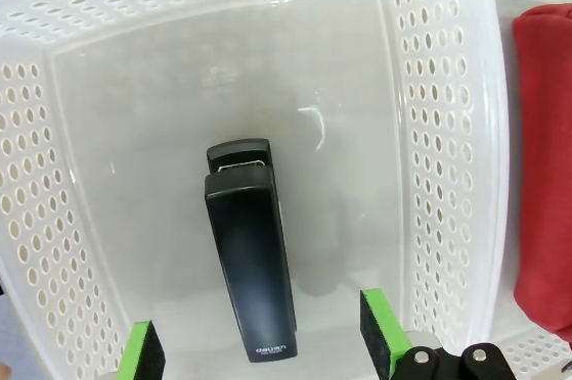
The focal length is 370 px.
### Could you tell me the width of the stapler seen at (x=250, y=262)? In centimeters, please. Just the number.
2.8

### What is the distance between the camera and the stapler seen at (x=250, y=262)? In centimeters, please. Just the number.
16.1

